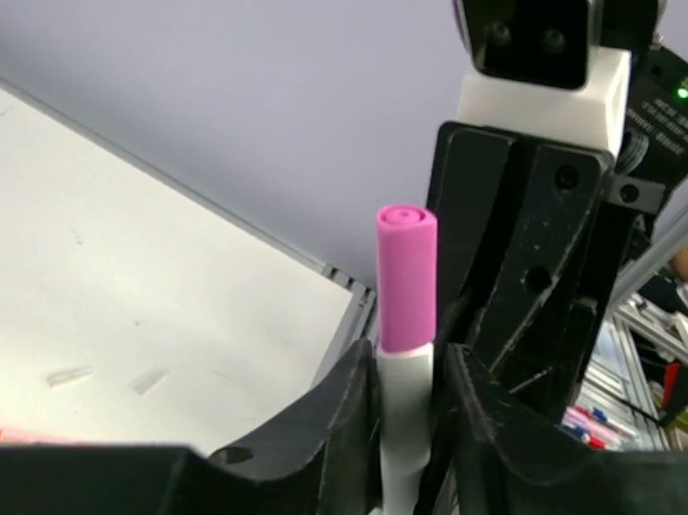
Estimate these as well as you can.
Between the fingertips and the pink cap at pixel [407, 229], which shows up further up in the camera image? the pink cap at pixel [407, 229]
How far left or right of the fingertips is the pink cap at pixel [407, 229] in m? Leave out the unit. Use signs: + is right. -0.001
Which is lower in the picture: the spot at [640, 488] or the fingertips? the spot at [640, 488]
